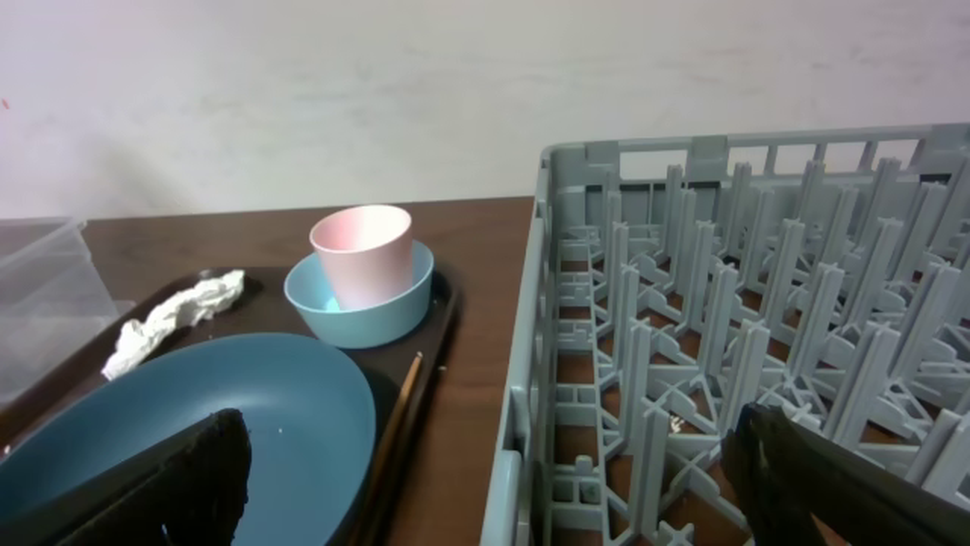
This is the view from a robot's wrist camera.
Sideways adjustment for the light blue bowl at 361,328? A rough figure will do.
Left 89 mm.

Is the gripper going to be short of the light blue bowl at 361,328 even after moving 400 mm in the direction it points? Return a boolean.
False

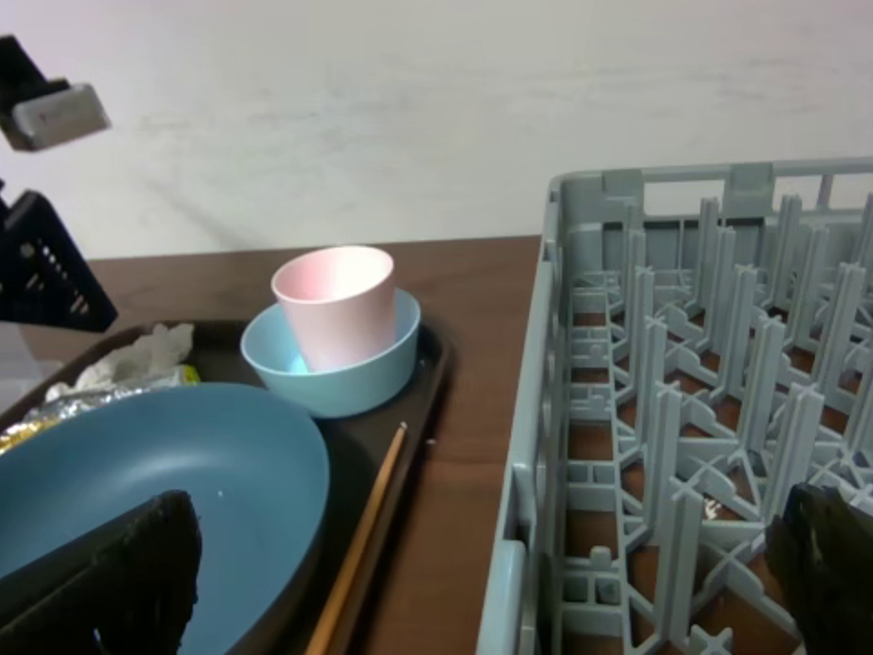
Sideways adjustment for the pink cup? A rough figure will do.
Left 90 mm.

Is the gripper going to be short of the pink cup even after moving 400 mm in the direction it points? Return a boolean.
False

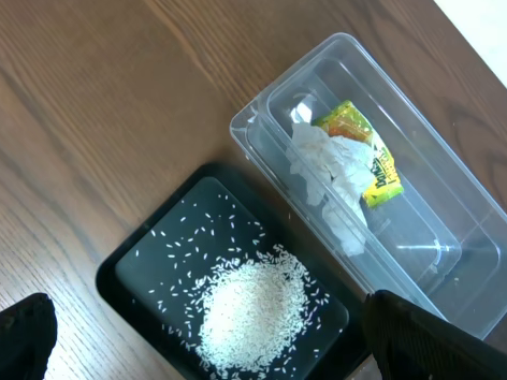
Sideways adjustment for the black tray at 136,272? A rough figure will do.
Left 79 mm.

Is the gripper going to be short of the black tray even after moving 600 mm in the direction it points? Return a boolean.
False

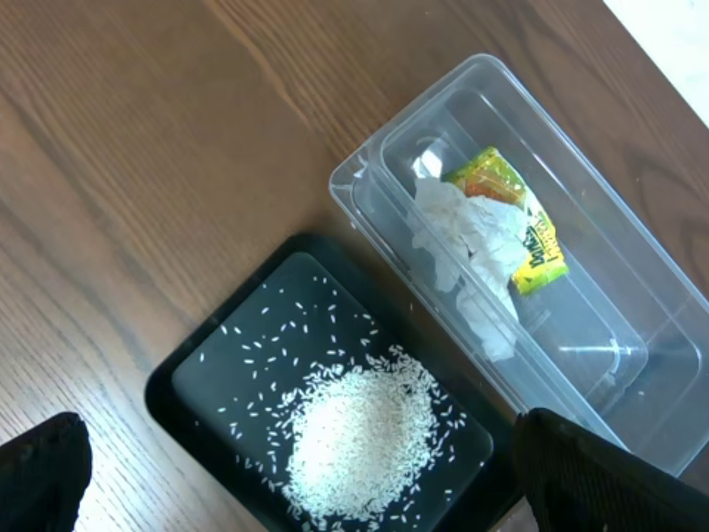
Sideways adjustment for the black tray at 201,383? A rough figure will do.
Left 79 mm.

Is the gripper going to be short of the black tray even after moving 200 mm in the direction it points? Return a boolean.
True

